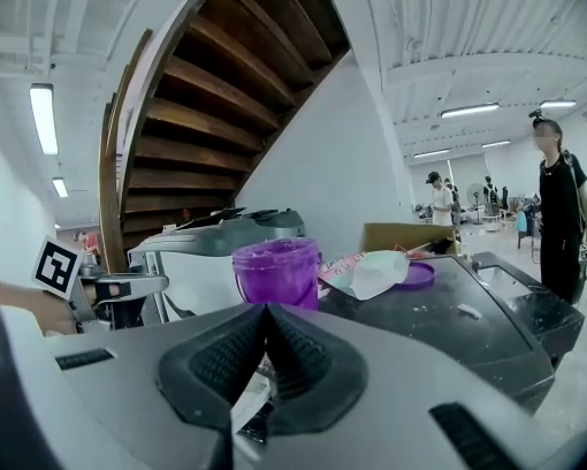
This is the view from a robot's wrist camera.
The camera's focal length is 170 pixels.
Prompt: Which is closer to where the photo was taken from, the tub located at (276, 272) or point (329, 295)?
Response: the tub located at (276, 272)

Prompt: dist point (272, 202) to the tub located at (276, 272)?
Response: 160cm

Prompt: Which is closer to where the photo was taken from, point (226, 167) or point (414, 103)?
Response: point (226, 167)

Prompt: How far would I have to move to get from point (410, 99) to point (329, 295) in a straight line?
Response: 350cm

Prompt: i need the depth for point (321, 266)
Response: 57cm

